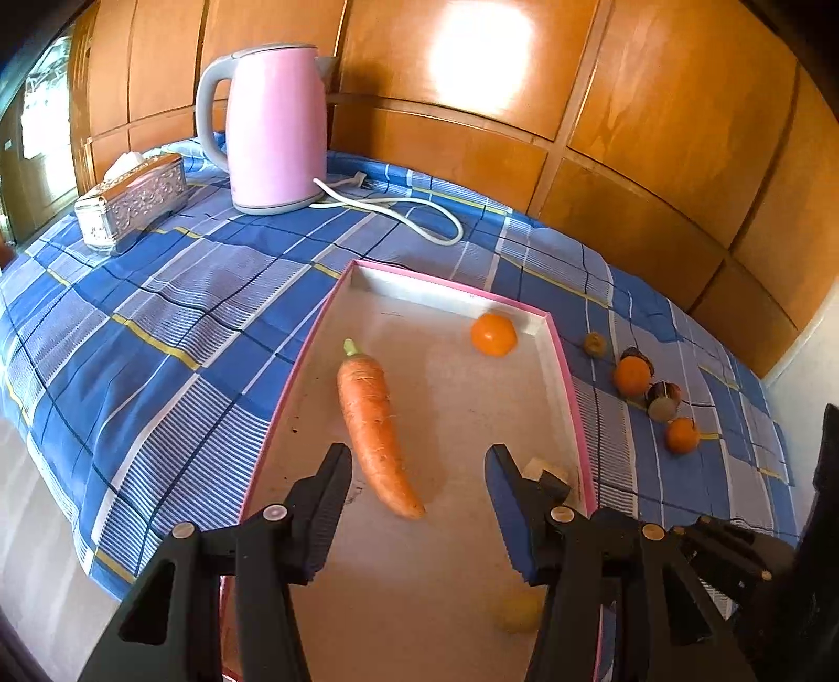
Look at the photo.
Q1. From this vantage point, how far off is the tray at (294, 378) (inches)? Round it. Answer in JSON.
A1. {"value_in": 7}

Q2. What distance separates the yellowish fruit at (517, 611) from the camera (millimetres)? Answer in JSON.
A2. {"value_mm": 134}

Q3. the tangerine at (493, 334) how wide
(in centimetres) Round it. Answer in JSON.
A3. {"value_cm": 4}

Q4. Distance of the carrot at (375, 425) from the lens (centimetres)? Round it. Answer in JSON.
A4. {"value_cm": 17}

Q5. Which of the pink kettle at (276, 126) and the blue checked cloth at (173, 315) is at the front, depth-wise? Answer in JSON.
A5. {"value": "blue checked cloth"}

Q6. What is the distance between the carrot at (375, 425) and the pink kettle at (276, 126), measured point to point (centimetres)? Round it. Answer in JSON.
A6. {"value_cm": 37}

